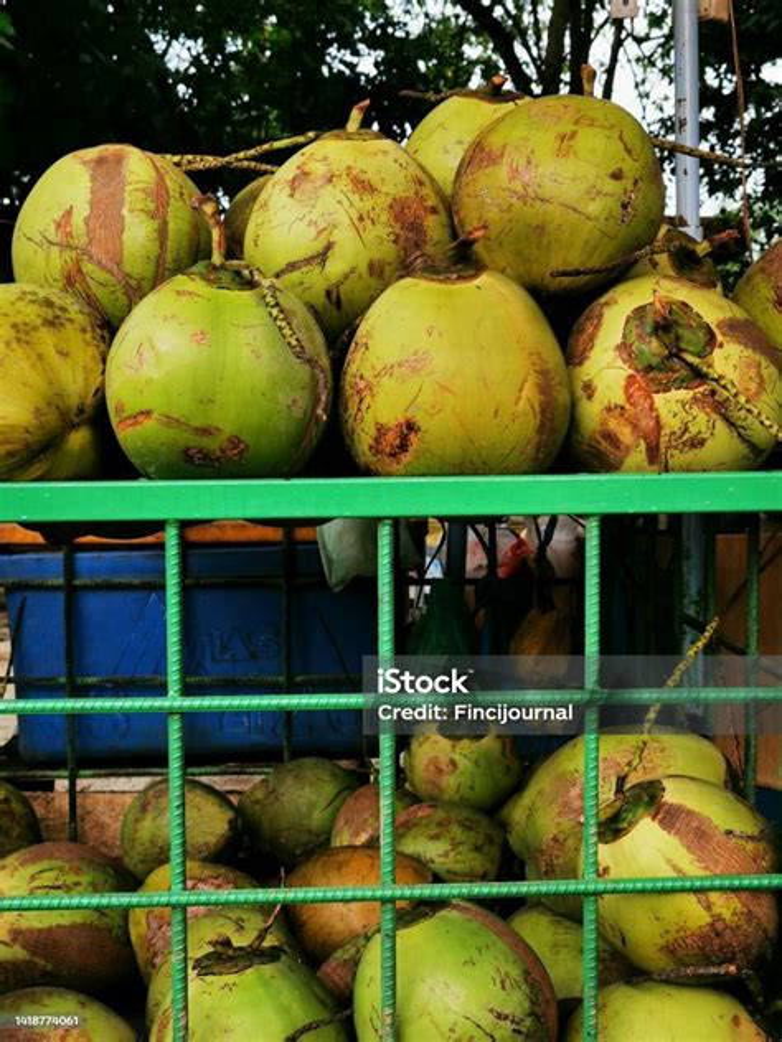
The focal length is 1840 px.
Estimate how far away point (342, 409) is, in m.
1.695
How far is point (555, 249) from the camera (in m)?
1.766
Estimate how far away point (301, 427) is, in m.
1.652
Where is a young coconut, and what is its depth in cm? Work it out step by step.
Location: (218, 375)
Opposite edges: (198, 477), (264, 193)
Size in pixels = sqrt((264 - 198)^2 + (477 - 193)^2) = 292 px
True size: about 25.7 cm
Distance = focal length * true size / size in pixels = 1840 * 25.7 / 292 = 161.9 cm
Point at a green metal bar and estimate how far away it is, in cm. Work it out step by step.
Location: (70, 691)
Opposite edges: (66, 546), (73, 840)
Size in pixels = sqrt((73 - 66)^2 + (840 - 546)^2) = 294 px
True size: about 36.9 cm
Distance = focal length * true size / size in pixels = 1840 * 36.9 / 294 = 230.9 cm
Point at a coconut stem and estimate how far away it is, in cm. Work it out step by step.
Location: (644, 256)
Opposite edges: (551, 276), (738, 234)
Size in pixels = sqrt((738 - 551)^2 + (276 - 234)^2) = 192 px
True size: about 18.7 cm
Distance = focal length * true size / size in pixels = 1840 * 18.7 / 192 = 179.2 cm
